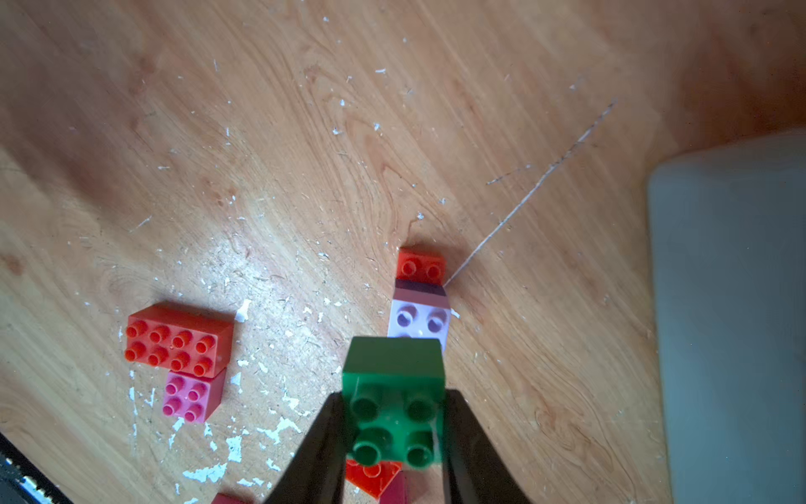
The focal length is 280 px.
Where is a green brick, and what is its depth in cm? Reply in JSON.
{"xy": [391, 374], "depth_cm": 8.2}
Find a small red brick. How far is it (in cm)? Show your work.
Location: (421, 263)
Opposite edges: (397, 263), (445, 270)
Span in the image = sqrt((445 - 397)^2 + (270 - 263)^2) = 49 px
True span: about 3.2 cm
Depth = focal length * true span / span in the image = 280 * 3.2 / 49 = 18.3 cm
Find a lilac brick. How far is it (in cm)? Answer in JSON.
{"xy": [419, 320], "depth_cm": 15.0}
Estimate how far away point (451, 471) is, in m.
0.072
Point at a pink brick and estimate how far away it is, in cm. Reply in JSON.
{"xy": [192, 398], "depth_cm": 20.0}
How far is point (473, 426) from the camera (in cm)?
7.5
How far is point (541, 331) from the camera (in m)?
0.211
